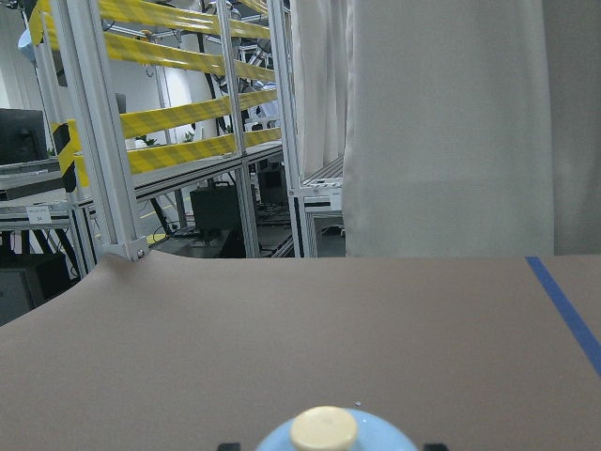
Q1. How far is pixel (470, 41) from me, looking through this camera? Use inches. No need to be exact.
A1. 34

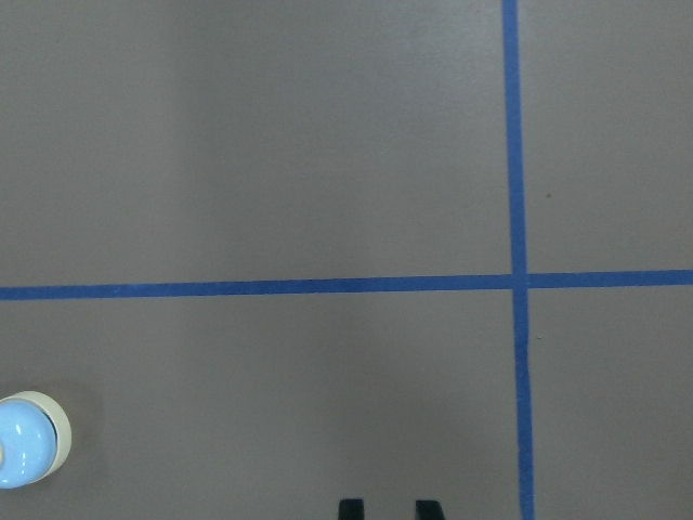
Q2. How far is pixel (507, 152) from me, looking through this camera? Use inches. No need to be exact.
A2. 13

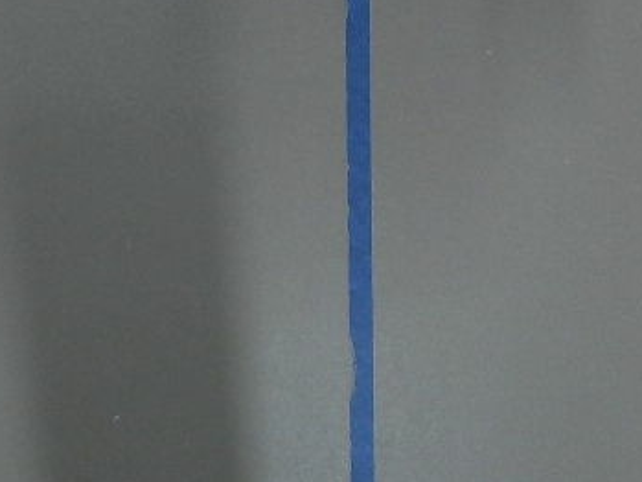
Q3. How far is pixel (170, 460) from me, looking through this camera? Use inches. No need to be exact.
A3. 15

